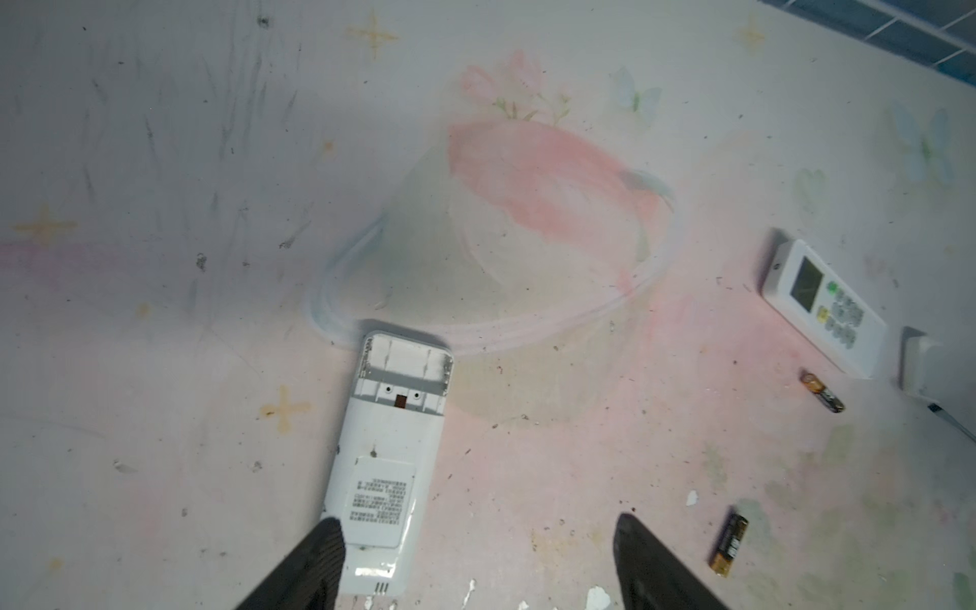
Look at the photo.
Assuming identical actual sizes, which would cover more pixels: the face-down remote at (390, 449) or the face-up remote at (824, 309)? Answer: the face-down remote
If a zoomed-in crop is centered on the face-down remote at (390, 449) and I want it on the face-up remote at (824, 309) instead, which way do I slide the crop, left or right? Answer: right
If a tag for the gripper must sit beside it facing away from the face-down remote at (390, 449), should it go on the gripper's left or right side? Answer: right
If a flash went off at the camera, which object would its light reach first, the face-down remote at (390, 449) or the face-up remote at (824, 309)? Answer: the face-down remote
